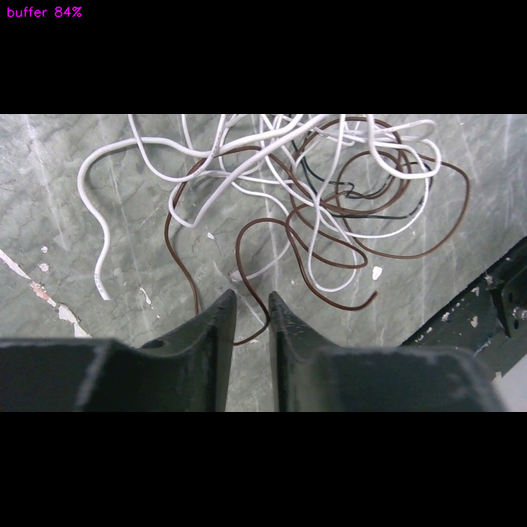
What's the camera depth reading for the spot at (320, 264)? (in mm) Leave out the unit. 181
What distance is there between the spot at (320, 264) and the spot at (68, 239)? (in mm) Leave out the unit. 144
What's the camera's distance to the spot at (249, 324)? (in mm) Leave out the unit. 172
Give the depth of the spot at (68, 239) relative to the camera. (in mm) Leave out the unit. 129
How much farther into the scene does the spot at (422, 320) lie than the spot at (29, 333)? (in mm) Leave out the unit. 96
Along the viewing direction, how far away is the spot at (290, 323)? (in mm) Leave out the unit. 98
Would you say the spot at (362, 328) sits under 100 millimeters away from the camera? no
